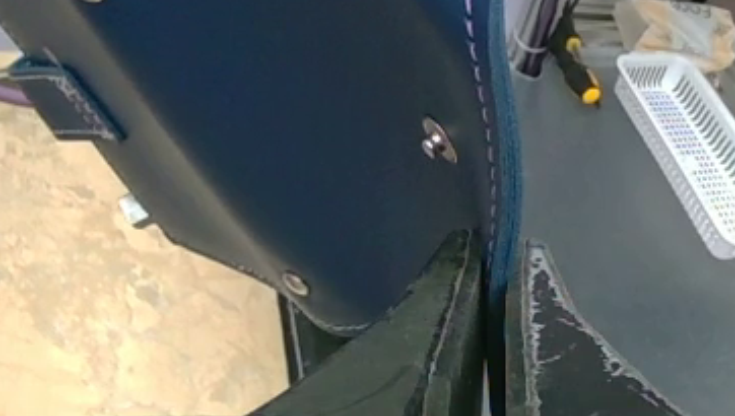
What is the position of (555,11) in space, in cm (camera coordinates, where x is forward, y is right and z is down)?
(91.2, 20.2, -21.2)

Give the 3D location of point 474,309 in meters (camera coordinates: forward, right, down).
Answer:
(0.112, 0.014, 0.013)

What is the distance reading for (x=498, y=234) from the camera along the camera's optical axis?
12.9 centimetres

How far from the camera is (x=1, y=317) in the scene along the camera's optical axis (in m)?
0.699

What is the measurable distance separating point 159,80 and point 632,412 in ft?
0.401

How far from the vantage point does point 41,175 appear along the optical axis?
0.784 m

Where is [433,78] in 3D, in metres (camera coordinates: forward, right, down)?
(0.131, 0.010, -0.020)

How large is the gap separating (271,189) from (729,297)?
0.736 m

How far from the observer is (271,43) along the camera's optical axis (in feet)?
0.495

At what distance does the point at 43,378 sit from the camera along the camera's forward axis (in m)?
0.675

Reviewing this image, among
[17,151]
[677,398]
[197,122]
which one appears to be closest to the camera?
[197,122]

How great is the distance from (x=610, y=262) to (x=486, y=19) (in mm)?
729

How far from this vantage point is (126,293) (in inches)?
28.60

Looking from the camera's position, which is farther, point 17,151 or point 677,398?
point 17,151

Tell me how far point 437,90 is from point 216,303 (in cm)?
62.0

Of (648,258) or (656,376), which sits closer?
(656,376)

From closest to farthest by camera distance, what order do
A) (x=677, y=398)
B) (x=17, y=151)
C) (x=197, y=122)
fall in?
(x=197, y=122), (x=677, y=398), (x=17, y=151)

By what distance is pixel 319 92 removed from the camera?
151 millimetres

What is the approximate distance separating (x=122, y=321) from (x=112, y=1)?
575 mm

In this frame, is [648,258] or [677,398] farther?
[648,258]

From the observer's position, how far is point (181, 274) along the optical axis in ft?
2.440

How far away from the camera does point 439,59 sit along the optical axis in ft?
0.419

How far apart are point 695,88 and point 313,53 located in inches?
35.32
